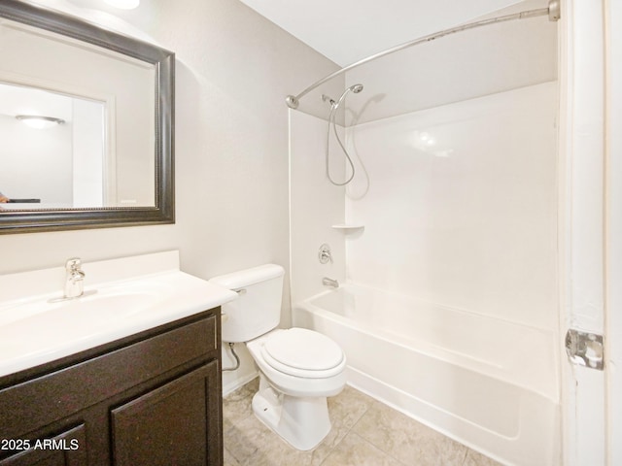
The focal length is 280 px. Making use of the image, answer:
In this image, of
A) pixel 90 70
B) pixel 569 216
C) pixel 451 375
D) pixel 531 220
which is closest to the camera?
pixel 569 216

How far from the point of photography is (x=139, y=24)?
1226 millimetres

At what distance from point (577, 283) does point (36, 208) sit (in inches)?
61.9

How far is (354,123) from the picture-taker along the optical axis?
2.46 m

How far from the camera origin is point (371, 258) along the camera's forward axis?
242 cm

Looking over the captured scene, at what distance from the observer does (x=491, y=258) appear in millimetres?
1850

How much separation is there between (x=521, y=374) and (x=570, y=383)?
1082 mm

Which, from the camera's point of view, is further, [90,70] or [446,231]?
[446,231]

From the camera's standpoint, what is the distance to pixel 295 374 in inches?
49.6

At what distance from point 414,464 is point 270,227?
1.46 metres

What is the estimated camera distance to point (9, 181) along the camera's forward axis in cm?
98

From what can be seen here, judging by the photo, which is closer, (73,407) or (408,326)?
(73,407)

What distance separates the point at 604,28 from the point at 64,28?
5.18ft

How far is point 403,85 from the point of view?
83.6 inches

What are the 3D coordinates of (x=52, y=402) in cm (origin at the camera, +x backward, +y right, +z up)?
(-67, -62, -41)

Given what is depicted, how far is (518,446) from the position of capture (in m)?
1.24

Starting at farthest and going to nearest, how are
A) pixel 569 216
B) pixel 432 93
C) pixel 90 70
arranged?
pixel 432 93 → pixel 90 70 → pixel 569 216

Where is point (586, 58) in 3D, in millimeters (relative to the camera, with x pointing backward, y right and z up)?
(-442, 442, 280)

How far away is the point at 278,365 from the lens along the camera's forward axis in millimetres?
1314

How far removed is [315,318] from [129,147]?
147 cm

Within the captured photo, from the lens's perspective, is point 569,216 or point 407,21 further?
point 407,21

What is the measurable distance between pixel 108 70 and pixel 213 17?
66 centimetres

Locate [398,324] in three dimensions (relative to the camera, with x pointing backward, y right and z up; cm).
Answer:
(-220, 70, -73)
